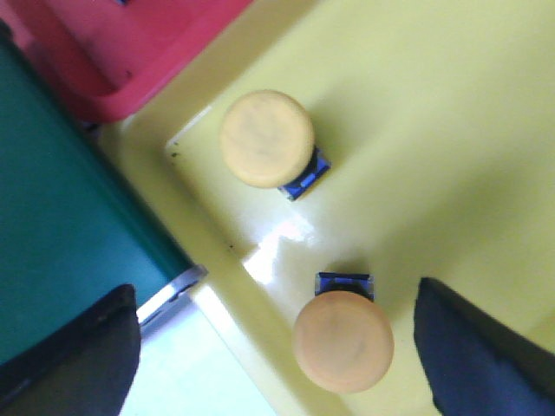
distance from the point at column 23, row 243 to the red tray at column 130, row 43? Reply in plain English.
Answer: The actual distance between the point at column 23, row 243 and the red tray at column 130, row 43 is close to 13.6 cm.
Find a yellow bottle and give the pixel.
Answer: No yellow bottle in view, so I can't say.
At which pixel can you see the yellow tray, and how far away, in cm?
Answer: column 451, row 130, 22.7 cm
